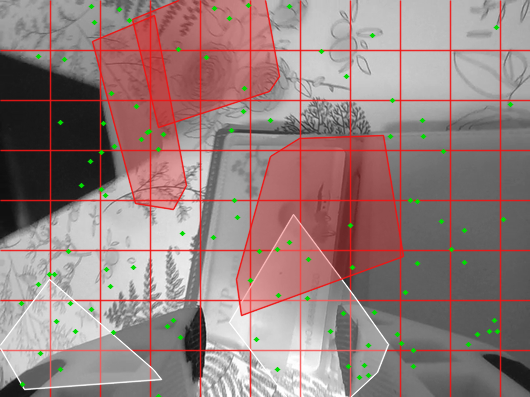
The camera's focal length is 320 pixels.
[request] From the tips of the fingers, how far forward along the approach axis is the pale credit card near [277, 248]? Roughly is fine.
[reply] 0.04 m
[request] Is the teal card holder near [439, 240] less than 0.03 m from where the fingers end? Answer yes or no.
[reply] no
